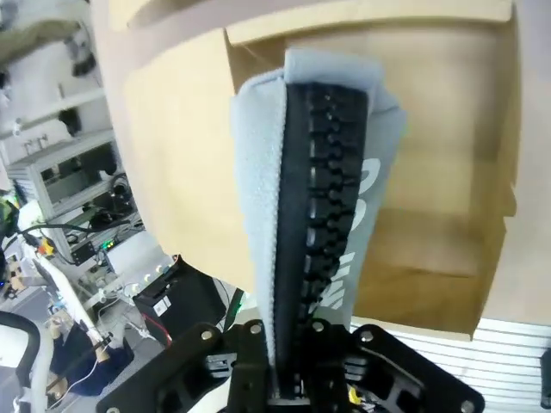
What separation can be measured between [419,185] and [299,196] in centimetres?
21.2

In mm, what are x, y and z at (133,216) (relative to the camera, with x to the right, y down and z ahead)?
(-998, 31, 2018)

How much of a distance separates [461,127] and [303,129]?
0.202 meters

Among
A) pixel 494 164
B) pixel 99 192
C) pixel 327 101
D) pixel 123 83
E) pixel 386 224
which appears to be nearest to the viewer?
pixel 327 101

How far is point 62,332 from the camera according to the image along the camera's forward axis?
1.909 meters

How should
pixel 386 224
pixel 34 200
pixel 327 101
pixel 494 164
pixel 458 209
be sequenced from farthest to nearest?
pixel 34 200 → pixel 386 224 → pixel 458 209 → pixel 494 164 → pixel 327 101

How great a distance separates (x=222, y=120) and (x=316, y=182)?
0.170 meters

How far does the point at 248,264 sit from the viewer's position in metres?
0.297

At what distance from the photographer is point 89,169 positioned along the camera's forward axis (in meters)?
1.943

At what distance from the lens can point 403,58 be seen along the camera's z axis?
0.210 metres

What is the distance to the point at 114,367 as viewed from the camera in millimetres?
2037

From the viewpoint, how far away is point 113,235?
1.929 m

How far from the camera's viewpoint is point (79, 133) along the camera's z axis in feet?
7.405

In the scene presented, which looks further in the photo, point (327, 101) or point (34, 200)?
point (34, 200)

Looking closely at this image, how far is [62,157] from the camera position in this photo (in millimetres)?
1592

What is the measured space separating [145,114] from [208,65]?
13.3 centimetres

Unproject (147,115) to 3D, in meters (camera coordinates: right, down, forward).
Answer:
(-0.137, -0.103, 0.303)

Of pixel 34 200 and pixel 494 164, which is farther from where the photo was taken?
pixel 34 200

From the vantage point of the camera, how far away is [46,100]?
2309 mm

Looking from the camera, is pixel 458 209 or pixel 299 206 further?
pixel 458 209

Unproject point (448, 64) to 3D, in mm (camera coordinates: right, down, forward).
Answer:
(133, -114, 195)

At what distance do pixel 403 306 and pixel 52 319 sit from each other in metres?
2.620

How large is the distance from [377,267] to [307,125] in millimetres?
265
